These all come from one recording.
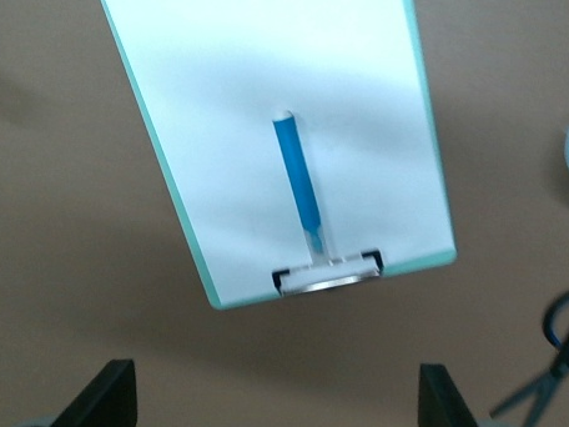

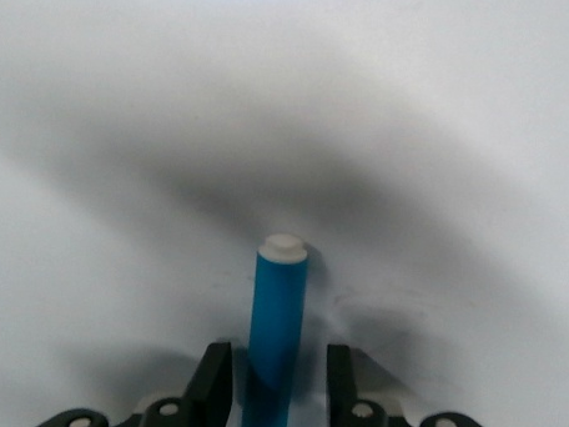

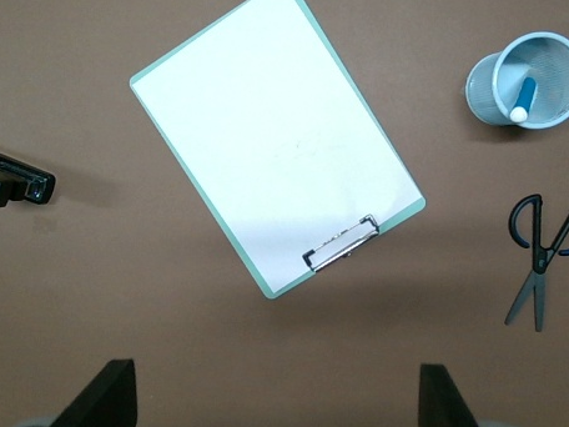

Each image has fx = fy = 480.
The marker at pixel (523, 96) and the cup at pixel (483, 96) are 1.5 inches apart.
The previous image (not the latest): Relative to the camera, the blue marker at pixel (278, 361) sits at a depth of 6.0 inches.
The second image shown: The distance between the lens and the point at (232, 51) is 5.7 inches.
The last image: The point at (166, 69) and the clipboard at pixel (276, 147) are 6.2 inches apart.
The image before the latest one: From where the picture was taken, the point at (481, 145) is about 5.8 inches away.
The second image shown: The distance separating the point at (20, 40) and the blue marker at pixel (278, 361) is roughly 4.9 inches.
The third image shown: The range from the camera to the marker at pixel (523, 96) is 17.9 inches.
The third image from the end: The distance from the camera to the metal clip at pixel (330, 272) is 16.4 inches.
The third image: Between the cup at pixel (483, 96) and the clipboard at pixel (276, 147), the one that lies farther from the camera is the clipboard.
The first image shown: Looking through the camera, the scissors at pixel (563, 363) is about 16.8 inches away.
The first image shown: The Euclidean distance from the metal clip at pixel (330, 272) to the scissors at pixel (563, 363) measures 9.1 inches.
